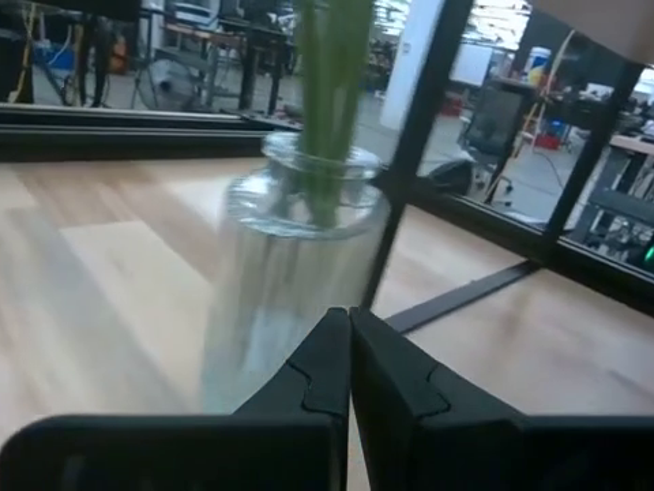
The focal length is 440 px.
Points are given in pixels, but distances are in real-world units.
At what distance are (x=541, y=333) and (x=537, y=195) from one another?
3.36 meters

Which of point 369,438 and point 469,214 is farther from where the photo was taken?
point 469,214

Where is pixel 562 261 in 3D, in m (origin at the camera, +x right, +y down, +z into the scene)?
(0.160, 0.011, 0.310)

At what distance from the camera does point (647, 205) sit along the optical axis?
2397 mm

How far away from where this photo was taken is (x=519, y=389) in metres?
0.18

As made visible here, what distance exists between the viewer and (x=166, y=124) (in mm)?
396

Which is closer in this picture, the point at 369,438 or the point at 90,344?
the point at 369,438

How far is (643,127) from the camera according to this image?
273.5cm

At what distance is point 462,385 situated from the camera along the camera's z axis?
2.69 inches

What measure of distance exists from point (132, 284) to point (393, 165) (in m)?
0.12

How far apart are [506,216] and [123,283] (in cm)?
27.6

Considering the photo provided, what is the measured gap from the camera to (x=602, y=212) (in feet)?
8.54

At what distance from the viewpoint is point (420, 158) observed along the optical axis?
144mm

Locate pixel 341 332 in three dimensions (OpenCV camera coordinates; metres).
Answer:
(0.003, 0.017, 0.090)

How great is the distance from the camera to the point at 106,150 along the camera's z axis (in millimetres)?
319

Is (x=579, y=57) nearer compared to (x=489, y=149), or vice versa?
(x=579, y=57)

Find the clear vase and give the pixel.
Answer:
(292, 266)

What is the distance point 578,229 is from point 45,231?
301.9 centimetres
